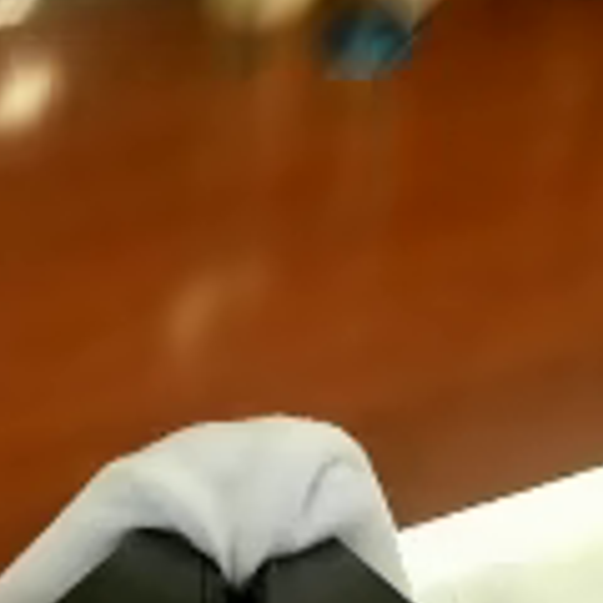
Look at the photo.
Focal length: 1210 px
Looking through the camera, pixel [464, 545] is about 869 mm away.
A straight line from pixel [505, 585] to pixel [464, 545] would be 41 mm long.
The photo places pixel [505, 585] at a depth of 847 mm.
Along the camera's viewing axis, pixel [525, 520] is 888 mm out.
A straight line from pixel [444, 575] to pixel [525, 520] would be 80 mm long.
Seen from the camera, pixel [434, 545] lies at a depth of 868 mm.
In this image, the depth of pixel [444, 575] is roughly 850 mm.
